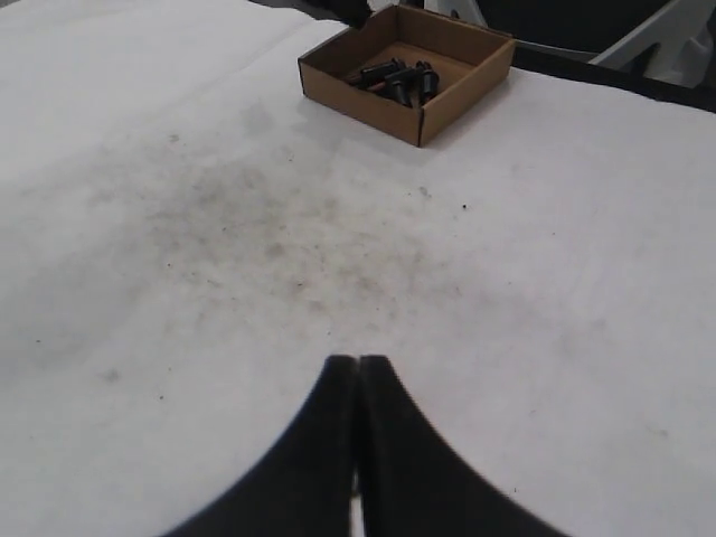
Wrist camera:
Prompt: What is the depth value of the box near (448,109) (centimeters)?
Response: 49.8cm

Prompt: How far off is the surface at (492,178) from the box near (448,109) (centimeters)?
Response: 8.3cm

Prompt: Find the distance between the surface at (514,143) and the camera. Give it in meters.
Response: 0.493m

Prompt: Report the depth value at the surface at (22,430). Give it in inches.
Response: 12.9in

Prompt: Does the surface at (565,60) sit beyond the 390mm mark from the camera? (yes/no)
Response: yes

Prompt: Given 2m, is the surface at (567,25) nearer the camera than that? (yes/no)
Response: yes

